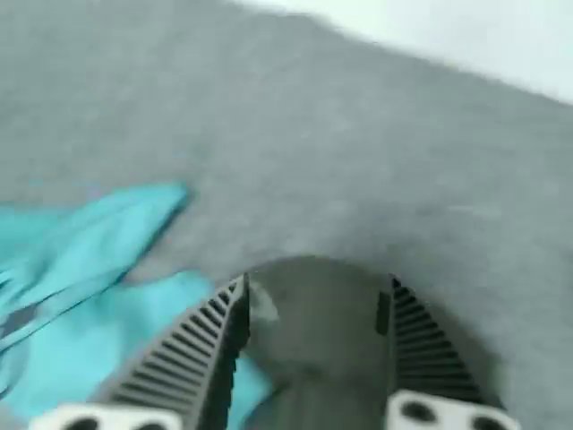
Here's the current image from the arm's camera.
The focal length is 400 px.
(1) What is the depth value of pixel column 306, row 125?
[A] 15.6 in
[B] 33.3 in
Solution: A
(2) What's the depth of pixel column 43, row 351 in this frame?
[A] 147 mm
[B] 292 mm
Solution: B
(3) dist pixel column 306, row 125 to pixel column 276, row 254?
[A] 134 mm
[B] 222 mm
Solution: A
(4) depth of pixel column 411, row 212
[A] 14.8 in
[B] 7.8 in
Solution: A
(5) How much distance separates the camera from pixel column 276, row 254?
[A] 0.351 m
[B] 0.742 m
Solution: A
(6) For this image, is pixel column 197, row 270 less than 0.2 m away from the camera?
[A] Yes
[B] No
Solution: B
